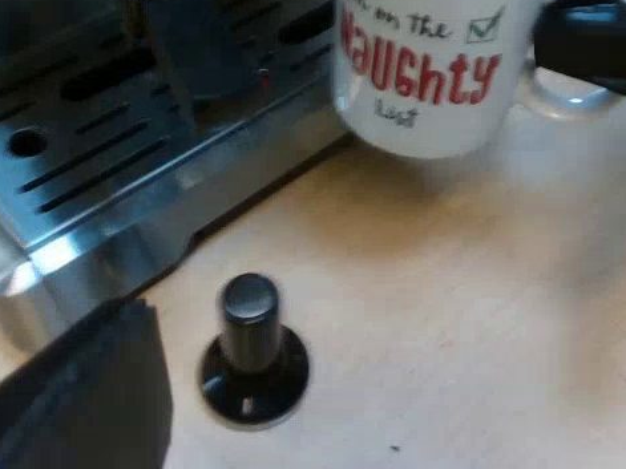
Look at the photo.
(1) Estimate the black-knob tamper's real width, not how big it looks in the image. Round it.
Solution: That'd be about 5 centimeters.
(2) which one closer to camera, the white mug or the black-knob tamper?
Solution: Pretty sure it's the white mug.
